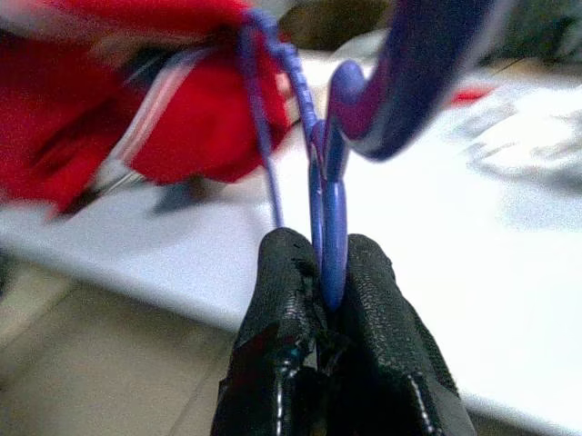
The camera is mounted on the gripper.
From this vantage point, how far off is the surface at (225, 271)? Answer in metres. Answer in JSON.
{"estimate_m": 0.243}
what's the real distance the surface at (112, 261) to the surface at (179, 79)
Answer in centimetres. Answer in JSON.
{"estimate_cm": 12.8}
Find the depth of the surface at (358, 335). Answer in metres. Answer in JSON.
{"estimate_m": 0.060}
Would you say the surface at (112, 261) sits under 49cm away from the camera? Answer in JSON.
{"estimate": true}
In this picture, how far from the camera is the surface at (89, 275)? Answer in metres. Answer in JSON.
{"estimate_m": 0.245}
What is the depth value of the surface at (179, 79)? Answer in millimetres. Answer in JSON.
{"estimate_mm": 226}
